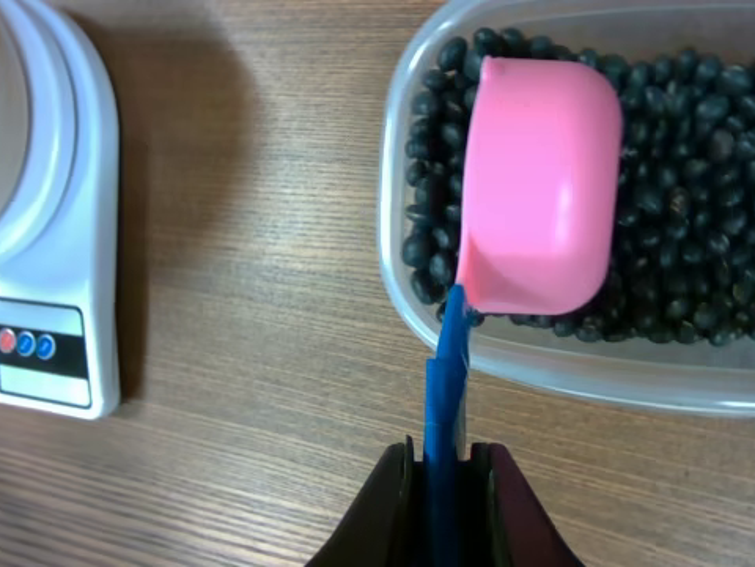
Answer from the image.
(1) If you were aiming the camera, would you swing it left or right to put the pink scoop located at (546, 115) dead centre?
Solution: Right.
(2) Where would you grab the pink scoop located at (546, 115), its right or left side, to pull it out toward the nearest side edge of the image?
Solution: Right.
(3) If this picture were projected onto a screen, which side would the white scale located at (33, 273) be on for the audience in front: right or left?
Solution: Left.
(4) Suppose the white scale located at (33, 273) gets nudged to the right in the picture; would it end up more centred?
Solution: Yes.
